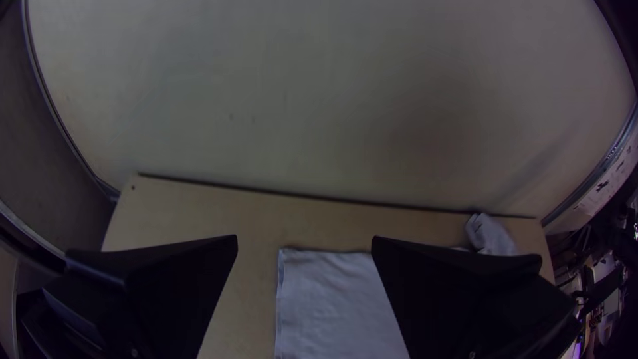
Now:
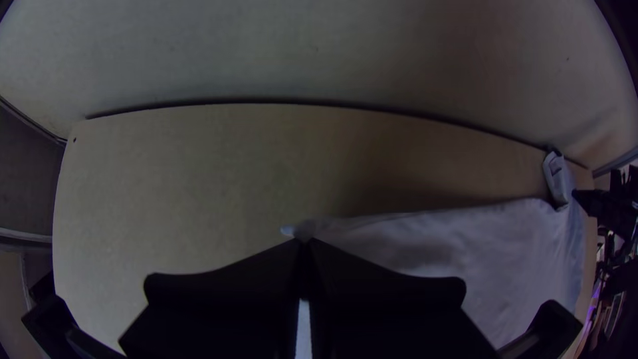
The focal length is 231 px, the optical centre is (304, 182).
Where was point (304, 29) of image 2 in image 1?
[302, 160]
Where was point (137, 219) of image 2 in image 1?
hidden
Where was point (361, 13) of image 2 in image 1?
[330, 154]
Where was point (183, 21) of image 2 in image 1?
[242, 144]
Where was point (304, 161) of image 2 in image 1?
[296, 228]
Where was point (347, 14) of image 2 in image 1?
[323, 154]
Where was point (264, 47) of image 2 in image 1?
[280, 165]
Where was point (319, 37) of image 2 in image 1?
[309, 164]
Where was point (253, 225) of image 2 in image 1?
[269, 257]
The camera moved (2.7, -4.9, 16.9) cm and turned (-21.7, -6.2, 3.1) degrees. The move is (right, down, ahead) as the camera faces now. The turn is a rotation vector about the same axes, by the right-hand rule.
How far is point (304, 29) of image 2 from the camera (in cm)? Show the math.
In image 1: (302, 160)
Lens distortion: too large to triangulate
Depth by eye ≈ 14.0 cm
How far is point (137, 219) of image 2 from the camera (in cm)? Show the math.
In image 1: hidden, so can't triangulate
Depth by eye ≈ 16.9 cm
